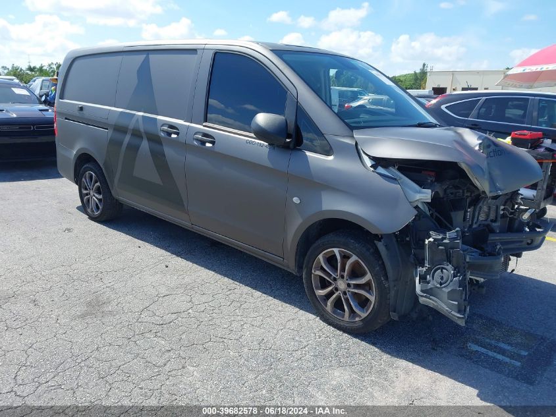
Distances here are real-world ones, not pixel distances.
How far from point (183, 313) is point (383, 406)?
1721 mm

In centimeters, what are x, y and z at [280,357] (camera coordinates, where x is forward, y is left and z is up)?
(322, -2, -102)

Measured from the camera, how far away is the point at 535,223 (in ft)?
12.8

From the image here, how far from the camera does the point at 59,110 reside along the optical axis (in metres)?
6.08

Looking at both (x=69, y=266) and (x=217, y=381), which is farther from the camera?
(x=69, y=266)

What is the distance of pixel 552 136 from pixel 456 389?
575 centimetres

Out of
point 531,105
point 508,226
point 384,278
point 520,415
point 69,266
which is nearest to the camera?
point 520,415

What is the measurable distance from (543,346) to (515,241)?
789 mm

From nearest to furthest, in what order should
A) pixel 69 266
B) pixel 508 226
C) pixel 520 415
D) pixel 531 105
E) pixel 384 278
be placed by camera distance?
pixel 520 415 → pixel 384 278 → pixel 508 226 → pixel 69 266 → pixel 531 105

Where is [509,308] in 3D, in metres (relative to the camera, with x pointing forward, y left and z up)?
(4.03, -1.98, -0.86)

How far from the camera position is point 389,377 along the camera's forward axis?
306cm

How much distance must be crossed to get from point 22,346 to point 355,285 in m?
2.37

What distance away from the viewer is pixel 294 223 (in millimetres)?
3639

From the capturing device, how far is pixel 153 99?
4737mm

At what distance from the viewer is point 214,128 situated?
414 cm

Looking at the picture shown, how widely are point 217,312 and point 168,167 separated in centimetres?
156

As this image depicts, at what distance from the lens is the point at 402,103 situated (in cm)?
434

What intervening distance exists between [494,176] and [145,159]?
3.25 m

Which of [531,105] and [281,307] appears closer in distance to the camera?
[281,307]

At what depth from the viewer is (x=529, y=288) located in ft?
14.6

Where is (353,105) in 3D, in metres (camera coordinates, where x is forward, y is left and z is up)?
(3.87, -0.62, 0.85)

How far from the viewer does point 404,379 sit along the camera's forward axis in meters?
3.03

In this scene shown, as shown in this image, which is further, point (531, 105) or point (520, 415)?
point (531, 105)
